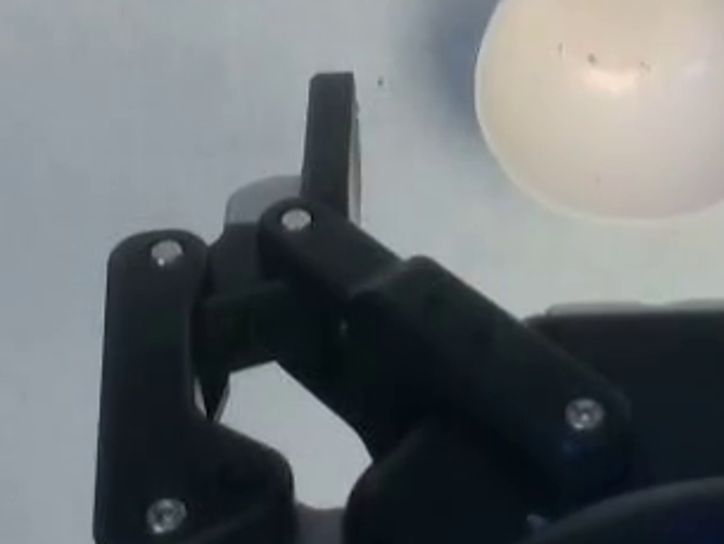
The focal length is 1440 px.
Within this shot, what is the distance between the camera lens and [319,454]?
66.6 cm

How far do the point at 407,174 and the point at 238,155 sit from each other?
66 mm

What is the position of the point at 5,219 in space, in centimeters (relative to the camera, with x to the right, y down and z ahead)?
(-14.3, -2.1, 58.8)

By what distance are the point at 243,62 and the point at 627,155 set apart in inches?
5.74

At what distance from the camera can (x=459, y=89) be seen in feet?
1.779

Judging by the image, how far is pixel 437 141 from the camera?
55.7 centimetres

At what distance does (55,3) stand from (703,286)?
0.924ft

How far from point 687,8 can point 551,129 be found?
0.064m

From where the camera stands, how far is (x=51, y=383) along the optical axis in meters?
0.644

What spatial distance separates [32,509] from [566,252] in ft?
0.949

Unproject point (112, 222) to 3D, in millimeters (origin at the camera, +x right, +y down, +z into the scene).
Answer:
(-100, -20, 587)

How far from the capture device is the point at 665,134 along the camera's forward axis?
1.718 feet

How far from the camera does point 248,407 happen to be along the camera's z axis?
0.649 m

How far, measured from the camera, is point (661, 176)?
0.515 meters

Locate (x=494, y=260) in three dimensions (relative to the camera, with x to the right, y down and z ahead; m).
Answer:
(0.055, -0.005, 0.593)

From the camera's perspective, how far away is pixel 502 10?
45.9 centimetres

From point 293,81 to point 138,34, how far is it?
0.059 m

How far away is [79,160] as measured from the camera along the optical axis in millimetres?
569
